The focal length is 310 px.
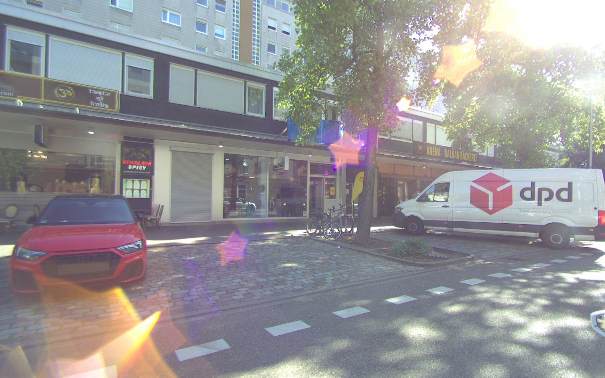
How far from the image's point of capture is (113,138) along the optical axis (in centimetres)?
1167

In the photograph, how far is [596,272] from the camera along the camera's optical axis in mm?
6247

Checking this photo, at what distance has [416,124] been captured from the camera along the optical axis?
21.5m

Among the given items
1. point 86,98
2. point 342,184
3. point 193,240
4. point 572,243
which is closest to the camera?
point 193,240

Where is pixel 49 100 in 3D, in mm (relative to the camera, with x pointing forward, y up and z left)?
(9027, 2548, 7421)

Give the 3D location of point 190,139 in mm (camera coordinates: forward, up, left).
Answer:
(13137, 2101, 4838)

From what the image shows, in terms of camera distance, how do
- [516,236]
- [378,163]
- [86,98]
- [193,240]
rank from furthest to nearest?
[378,163] > [516,236] > [86,98] > [193,240]

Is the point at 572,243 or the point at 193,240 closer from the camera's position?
the point at 193,240

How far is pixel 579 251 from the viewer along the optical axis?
885 cm

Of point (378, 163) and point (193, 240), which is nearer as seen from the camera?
point (193, 240)

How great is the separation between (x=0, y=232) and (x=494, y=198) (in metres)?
15.9

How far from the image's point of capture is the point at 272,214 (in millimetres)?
15237

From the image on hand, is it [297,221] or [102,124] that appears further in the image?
[297,221]

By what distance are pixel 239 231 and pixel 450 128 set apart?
12922 mm

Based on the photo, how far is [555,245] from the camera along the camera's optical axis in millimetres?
9728

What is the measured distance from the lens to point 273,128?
1531cm

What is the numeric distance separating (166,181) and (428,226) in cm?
1064

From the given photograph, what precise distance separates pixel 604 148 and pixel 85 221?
3002cm

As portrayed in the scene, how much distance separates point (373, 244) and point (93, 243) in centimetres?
698

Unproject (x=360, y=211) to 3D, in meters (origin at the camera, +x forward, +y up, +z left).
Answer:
(9.95, -0.63, -1.77)

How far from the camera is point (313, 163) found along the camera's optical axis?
1989 centimetres

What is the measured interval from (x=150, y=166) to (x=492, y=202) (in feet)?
42.2

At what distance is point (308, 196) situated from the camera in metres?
19.0
